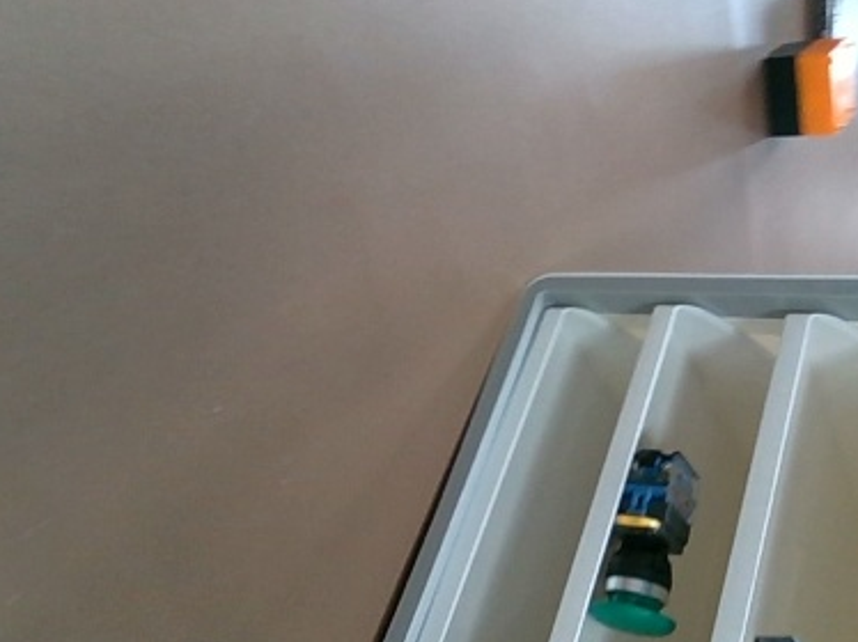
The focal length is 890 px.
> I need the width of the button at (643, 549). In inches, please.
~1.3 in
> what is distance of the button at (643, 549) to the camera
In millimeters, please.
~390 mm
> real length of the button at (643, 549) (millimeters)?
~80 mm
